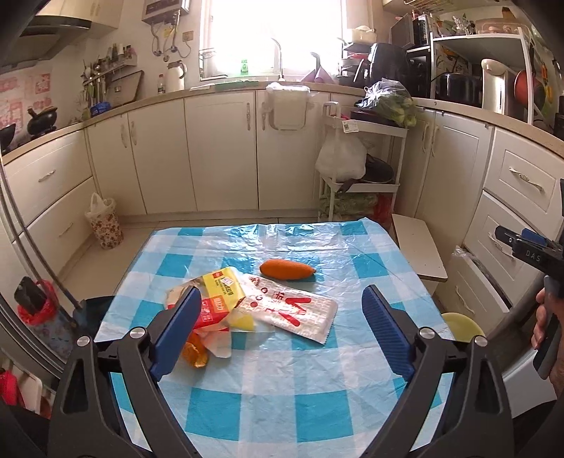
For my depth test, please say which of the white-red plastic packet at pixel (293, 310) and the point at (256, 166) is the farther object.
The point at (256, 166)
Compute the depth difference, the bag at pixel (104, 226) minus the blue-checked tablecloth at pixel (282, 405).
78.2 centimeters
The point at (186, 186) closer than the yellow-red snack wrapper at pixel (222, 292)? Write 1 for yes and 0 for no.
0
